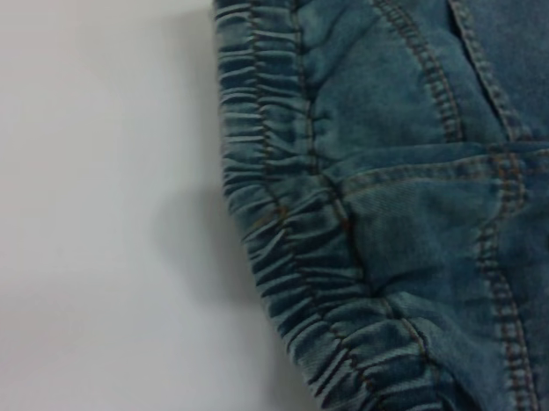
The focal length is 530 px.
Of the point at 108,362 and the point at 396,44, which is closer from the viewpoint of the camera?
the point at 108,362

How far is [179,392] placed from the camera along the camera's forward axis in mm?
216

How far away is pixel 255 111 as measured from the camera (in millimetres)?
261

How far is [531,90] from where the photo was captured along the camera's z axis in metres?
0.30

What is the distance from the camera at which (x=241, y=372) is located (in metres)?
0.22

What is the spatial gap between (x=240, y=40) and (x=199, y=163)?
66mm

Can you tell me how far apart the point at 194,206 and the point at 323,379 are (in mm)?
96

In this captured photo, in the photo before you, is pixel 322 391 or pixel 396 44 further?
pixel 396 44

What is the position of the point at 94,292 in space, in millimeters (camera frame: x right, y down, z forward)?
(-77, 37, 230)

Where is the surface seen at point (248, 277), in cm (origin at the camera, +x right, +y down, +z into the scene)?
(-1.2, 3.2, 23.9)

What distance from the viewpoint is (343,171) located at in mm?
253

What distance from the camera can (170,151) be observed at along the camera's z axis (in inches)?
10.19

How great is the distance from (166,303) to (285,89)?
12.0cm

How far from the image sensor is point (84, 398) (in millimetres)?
213

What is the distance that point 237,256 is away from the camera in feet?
0.80

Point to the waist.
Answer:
(274,213)
